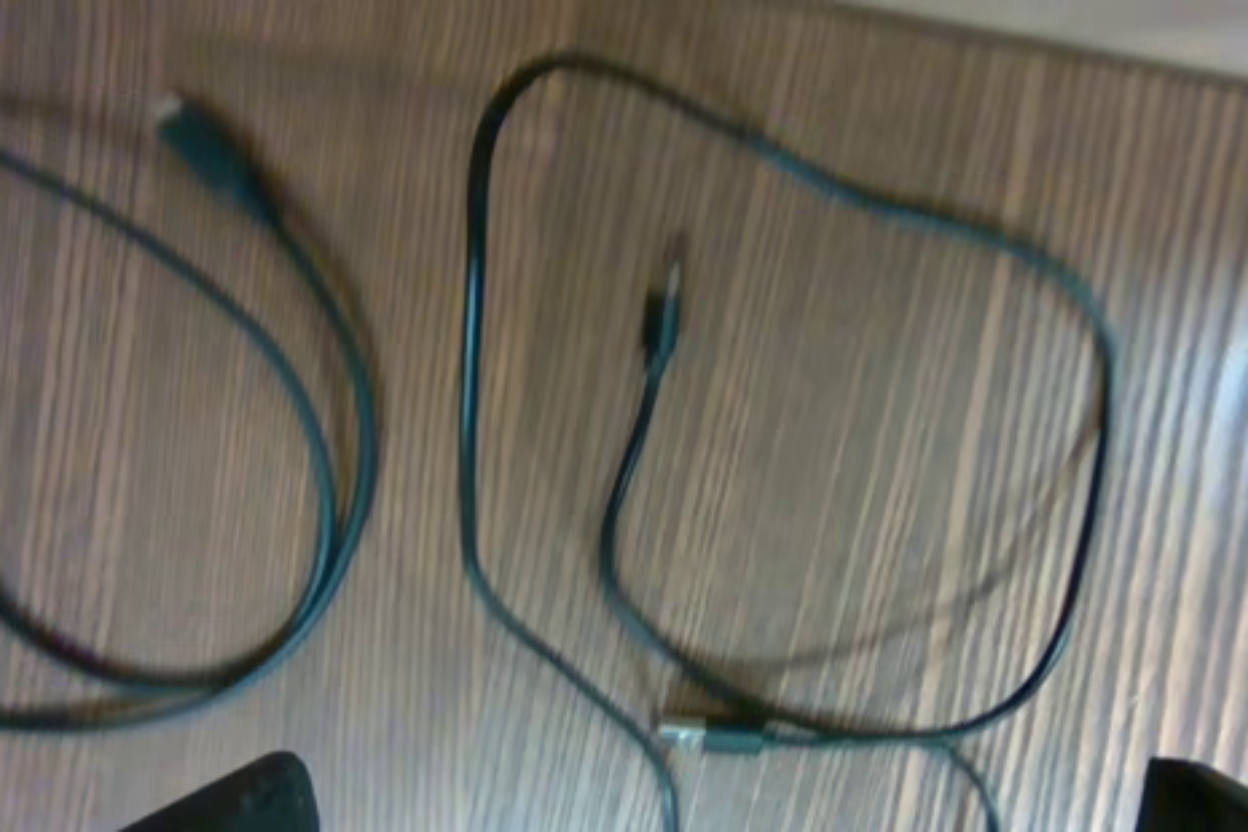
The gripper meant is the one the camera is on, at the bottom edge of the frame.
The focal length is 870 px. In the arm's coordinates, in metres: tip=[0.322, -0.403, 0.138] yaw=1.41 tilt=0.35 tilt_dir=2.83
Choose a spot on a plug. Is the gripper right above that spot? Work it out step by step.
Plug: at (197, 135)
Spot straight below the gripper: (712, 567)
Gap right in the image ≈ -0.132 m
Gap up in the image ≈ 0.111 m
Image right, in the arm's axes = (cos(yaw), sin(yaw)) = (cos(1.41), sin(1.41)) = (0.160, 0.987)
Image up, in the arm's axes = (-sin(yaw), cos(yaw)) = (-0.987, 0.160)
Move = gap right × image right + gap up × image up = -0.132 × (0.160, 0.987) + 0.111 × (-0.987, 0.160) = (-0.131, -0.113) m
Goal = tip + move = (0.322, -0.403) + (-0.131, -0.113) = (0.191, -0.516) m
Length of the move = √((-0.131)² + (-0.113)²) = 0.173 m
Lined up (within 0.02 m)? 0.173 ≥ 0.02, so no
